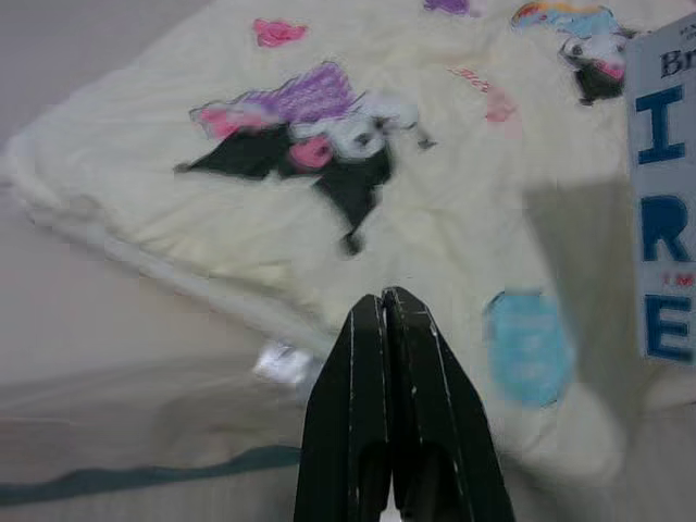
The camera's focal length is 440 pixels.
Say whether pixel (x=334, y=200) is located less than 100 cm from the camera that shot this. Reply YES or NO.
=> YES.
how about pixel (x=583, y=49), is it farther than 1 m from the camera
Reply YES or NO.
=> NO.
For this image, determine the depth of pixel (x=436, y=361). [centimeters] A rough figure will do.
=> Its depth is about 8 cm.
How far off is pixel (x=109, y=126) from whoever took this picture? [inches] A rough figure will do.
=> Roughly 18 in.
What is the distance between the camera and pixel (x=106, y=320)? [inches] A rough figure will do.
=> 16 in, roughly.
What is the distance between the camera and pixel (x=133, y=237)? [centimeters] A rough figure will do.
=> Pixel (x=133, y=237) sits about 39 cm away.
